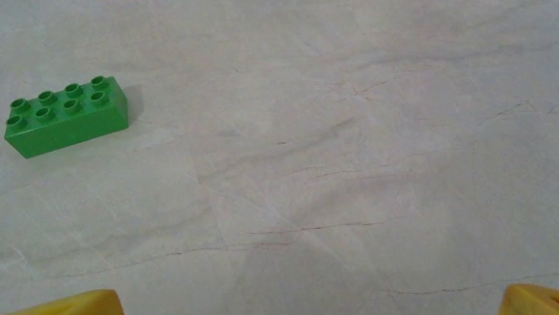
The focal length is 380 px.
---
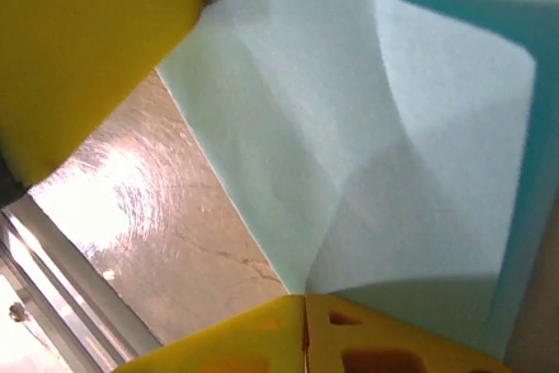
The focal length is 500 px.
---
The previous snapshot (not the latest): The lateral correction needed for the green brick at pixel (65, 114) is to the left.
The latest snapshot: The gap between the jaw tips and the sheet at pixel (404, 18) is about 6.0 centimeters.
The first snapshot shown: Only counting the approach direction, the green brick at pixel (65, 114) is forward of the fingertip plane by 15.6 centimeters.
